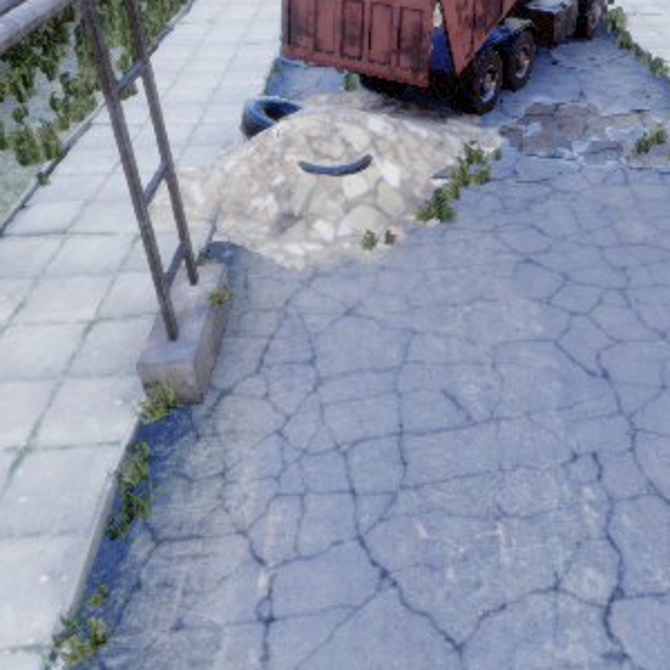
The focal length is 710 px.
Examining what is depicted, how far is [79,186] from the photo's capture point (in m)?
12.3

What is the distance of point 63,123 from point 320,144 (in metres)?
5.78

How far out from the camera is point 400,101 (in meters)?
14.2

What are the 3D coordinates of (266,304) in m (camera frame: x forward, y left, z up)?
(9.38, 0.80, 0.44)

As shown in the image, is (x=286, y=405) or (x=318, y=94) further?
(x=318, y=94)

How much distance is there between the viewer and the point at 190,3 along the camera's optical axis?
2091 cm

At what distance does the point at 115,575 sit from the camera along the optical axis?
6.72 m

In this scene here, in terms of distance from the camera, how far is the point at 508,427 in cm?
737

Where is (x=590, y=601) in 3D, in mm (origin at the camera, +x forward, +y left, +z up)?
(5896, -2100, -2134)

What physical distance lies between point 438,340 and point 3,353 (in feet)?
16.4

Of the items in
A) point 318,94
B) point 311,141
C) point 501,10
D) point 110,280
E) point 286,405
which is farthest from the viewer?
point 318,94

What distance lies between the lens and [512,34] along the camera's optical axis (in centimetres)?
1305

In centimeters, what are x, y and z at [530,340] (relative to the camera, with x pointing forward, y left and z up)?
(833, -234, -5)

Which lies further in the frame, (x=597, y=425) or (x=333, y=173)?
(x=333, y=173)

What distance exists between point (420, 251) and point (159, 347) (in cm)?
382

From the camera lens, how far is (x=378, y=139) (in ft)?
36.8

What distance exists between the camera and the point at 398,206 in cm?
1079

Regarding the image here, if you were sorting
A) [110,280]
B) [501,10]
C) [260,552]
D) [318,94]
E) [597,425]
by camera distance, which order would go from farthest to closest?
[318,94] → [501,10] → [110,280] → [597,425] → [260,552]

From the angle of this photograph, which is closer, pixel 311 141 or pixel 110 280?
pixel 110 280

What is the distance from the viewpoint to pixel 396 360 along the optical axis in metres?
8.32

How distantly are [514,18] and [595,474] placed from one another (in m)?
10.5

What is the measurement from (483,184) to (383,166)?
1678mm

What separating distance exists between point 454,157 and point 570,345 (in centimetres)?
502
